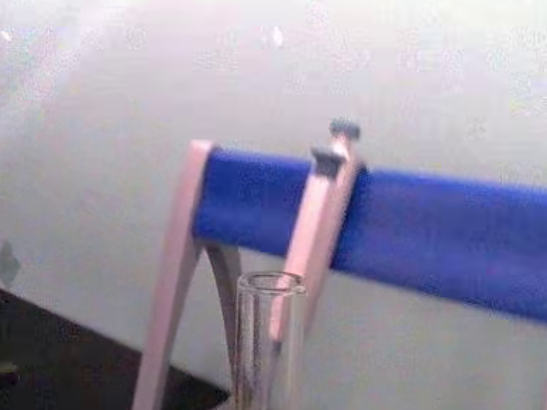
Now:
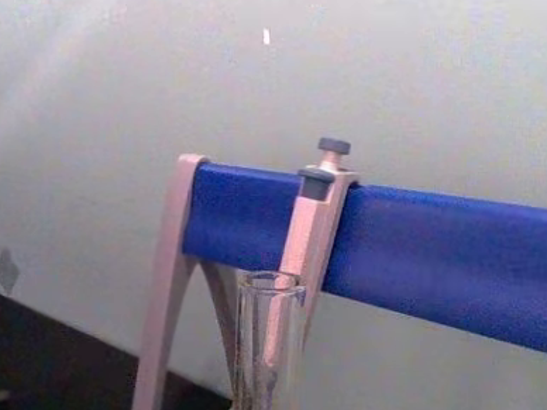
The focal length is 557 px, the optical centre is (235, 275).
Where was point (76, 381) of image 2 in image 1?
[77, 369]
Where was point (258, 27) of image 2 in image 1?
[265, 25]
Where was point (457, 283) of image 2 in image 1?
[460, 260]
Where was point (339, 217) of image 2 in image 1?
[348, 199]
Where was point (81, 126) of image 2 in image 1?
[89, 119]
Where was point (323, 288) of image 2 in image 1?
[331, 266]
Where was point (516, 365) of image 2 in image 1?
[512, 352]
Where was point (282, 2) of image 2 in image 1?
[293, 0]
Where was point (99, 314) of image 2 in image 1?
[100, 307]
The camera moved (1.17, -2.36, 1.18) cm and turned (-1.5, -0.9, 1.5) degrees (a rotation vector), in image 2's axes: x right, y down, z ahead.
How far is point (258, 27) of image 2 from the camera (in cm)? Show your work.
Match in image 1: (265, 25)
Lens distortion: small
Corrected for the turn = (265, 25) rotated by (1.5, 0.9, -1.5) degrees = (267, 6)
Disparity in y = 6 - 27 = -21 px
Pixels from centre = 6 - 275 = -269 px
Depth = (focal length * move down - pixels from centre * move ahead) / disparity = (557 * (-2.36) - (-269) * 1.18) / (-21) = (-1314.52 - (-317.42)) / (-21) = -997.1 / (-21) = 47.5 cm
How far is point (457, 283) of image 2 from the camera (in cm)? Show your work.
Match in image 1: (460, 260)
Lens distortion: small
Corrected for the turn = (460, 260) rotated by (1.5, 0.9, -1.5) degrees = (470, 239)
Disparity in y = 239 - 283 = -44 px
Pixels from centre = 239 - 275 = -36 px
Depth = (focal length * move down - pixels from centre * move ahead) / disparity = (557 * (-2.36) - (-36) * 1.18) / (-44) = (-1314.52 - (-42.48)) / (-44) = -1272.04 / (-44) = 28.9 cm
